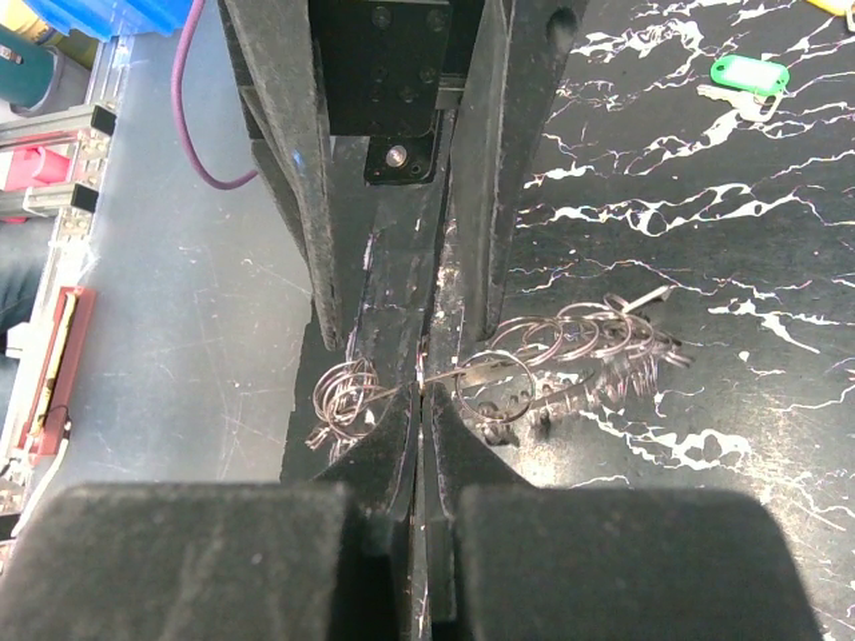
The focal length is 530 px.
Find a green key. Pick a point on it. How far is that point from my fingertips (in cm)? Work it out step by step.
Where the fingertips would meet: at (422, 395), depth ~ 14.9 cm
Green key: at (758, 76), depth ~ 35.2 cm
Forward = object depth - fingertip depth = 35.2 - 14.9 = 20.3 cm
Right of the fingertips ~ 22.6 cm
Down from the fingertips ~ -18.9 cm
Total distance = sqrt(forward**2 + right**2 + down**2) = sqrt(20.3**2 + 22.6**2 + (-18.9)**2) = 35.8 cm
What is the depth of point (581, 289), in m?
0.381
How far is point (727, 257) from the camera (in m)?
0.343
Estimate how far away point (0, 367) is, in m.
0.812
